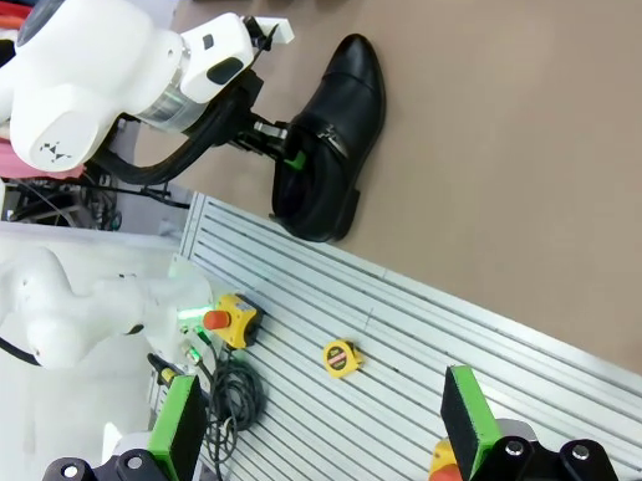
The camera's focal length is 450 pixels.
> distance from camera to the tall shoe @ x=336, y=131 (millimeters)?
Approximately 504 mm.
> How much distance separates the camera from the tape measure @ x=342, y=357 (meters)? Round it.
Approximately 0.71 m.
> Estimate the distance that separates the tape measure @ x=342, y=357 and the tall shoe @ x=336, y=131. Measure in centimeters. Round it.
Approximately 37 cm.
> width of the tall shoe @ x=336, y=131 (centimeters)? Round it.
Approximately 10 cm.
